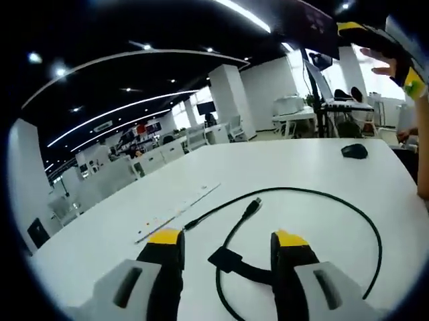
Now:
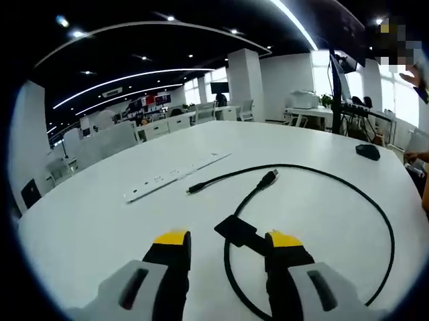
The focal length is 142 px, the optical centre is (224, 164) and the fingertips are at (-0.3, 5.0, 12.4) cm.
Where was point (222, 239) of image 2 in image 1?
[214, 267]
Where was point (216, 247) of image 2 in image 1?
[209, 276]
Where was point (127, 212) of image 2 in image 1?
[134, 252]
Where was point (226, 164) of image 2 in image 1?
[215, 197]
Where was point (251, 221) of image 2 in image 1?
[237, 250]
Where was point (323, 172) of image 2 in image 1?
[308, 188]
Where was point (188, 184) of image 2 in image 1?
[183, 221]
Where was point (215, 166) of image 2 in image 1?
[205, 201]
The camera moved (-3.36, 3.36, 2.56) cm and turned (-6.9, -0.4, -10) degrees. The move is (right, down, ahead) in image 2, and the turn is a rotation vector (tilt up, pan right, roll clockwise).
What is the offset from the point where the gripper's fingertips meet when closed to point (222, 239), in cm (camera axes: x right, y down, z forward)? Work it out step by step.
In image 1: (214, 267)
Lens distortion: too large to triangulate
Depth by eye ~ 15.3 cm
Right of the camera ~ -0.2 cm
Down from the camera ~ 8.9 cm
From the fingertips = (right, down, depth) - fingertips = (-0.2, 8.9, 15.3) - (-0.3, 5.0, 12.4) = (0.1, 3.9, 2.9) cm
If I closed now, would that point be between the fingertips? no
